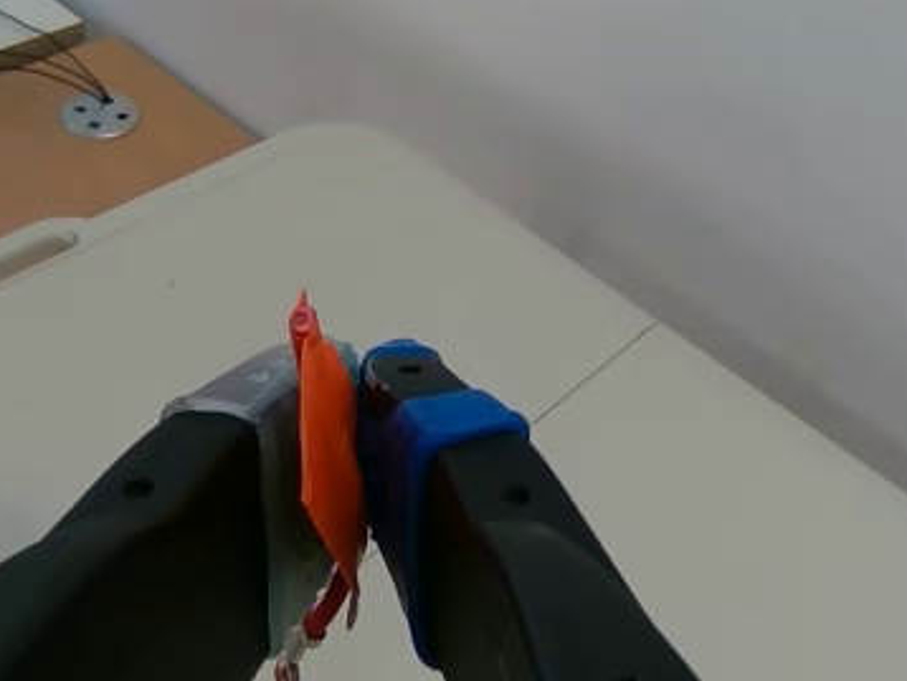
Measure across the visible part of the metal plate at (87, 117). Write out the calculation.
Physical size ≈ 7.3 cm
Edge pixels: (62, 116), (138, 116)
Apparent size = 138 − 62 = 76 px
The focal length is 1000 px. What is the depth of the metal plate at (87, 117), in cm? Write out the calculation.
Depth = focal length × physical size / apparent size = 1000 × 7.3 / 76 = 96.1 cm
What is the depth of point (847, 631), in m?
0.478
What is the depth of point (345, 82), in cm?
88.8
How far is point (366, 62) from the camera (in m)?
0.856
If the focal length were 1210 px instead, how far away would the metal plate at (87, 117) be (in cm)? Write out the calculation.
Depth = focal length × physical size / apparent size = 1210 × 7.3 / 76 = 116.2 cm
